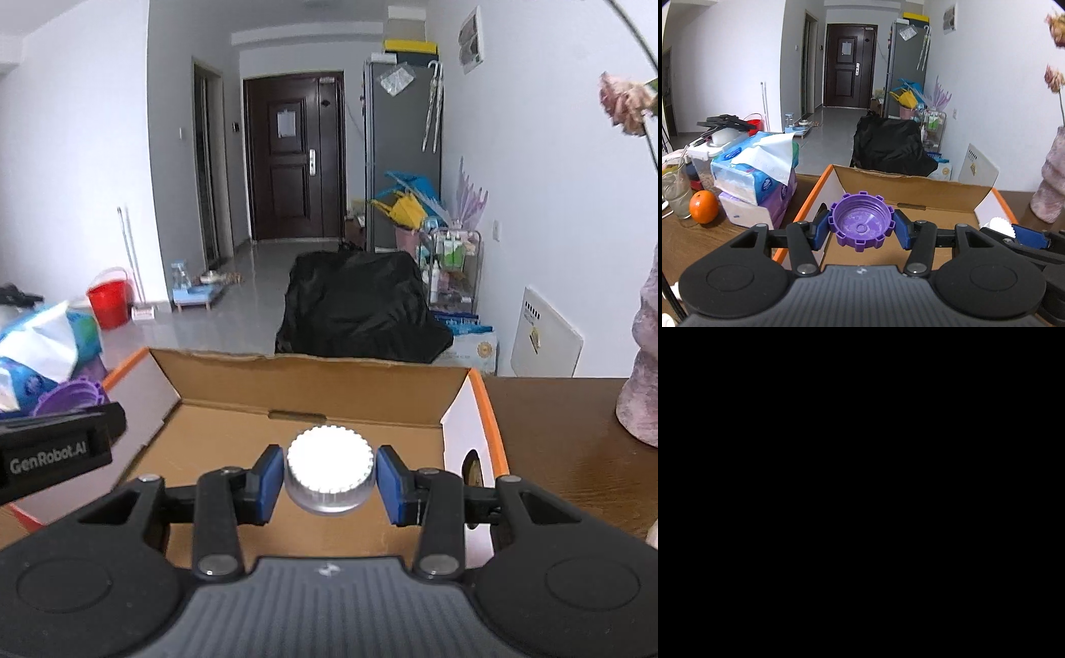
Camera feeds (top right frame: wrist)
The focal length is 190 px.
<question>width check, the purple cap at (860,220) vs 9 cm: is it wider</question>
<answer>No</answer>
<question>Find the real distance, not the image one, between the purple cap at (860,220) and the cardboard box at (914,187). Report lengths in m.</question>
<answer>0.209 m</answer>
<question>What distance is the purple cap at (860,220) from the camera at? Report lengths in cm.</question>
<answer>15.1 cm</answer>
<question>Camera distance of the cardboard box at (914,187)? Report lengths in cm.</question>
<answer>33.7 cm</answer>
